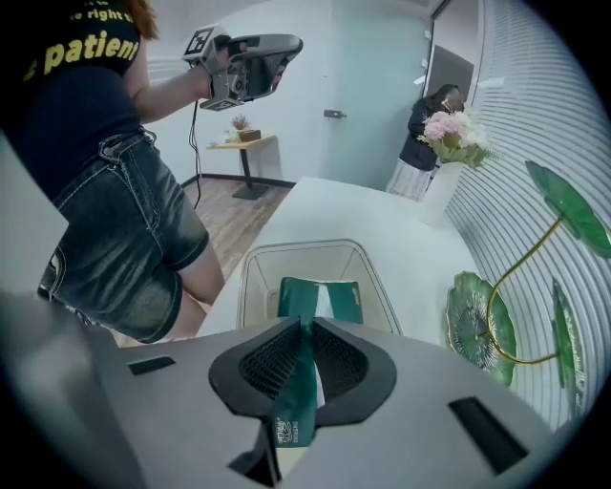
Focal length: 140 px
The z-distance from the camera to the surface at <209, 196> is 181.8 centimetres.
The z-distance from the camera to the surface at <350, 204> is 38.6 centimetres.
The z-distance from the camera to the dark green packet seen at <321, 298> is 12.9 centimetres.
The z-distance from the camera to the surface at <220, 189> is 192.7 centimetres.
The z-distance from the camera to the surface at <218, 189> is 193.4 centimetres.
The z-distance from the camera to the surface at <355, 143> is 125.7 centimetres.
